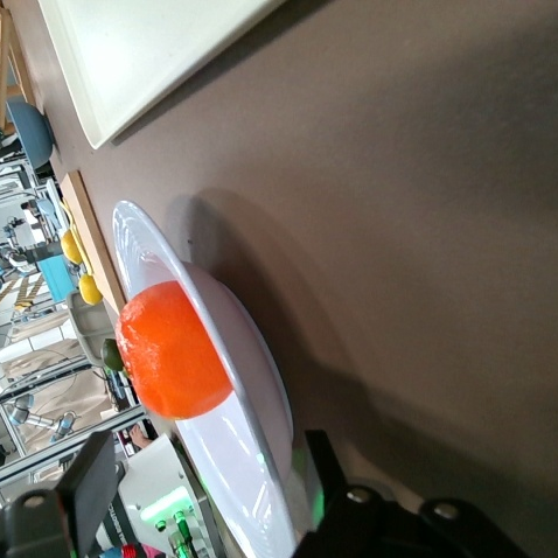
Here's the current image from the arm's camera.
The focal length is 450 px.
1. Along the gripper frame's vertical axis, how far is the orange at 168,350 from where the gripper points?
Up 23 millimetres
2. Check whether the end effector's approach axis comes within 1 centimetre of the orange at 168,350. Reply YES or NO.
NO
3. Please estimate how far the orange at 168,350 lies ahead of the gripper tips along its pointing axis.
Around 46 millimetres
